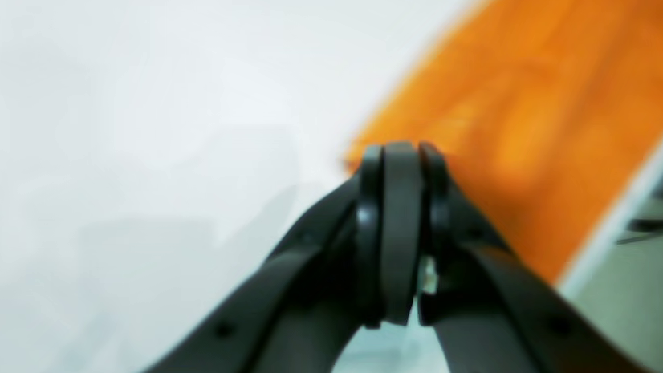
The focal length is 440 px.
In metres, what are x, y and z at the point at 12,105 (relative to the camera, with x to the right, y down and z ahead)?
(-0.117, -0.030, 0.180)

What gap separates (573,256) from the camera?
22.8cm

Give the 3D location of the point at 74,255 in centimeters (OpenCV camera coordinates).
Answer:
(-10.0, 2.8, 18.8)

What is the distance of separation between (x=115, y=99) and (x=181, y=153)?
0.031 meters

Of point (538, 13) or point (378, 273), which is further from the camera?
point (538, 13)

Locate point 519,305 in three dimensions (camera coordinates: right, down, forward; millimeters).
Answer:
(30, 19, 65)

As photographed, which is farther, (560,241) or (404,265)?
(560,241)

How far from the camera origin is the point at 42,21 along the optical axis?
0.179 m

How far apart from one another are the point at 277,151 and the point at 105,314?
3.80 inches

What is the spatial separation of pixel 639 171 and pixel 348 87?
0.179 m

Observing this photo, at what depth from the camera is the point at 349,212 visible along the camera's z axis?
0.100 meters

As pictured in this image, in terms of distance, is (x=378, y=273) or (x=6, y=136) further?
(x=6, y=136)

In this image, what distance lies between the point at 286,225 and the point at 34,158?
0.098 meters

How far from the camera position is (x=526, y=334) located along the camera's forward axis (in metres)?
0.059

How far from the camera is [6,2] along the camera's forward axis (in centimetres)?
17.6

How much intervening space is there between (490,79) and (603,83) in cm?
7.2

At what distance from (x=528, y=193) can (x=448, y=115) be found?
6.0 centimetres

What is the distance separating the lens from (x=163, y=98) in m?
0.189

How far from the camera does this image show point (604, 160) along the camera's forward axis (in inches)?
8.98

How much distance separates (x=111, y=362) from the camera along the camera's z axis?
194 mm

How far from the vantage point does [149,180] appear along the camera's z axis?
191 mm
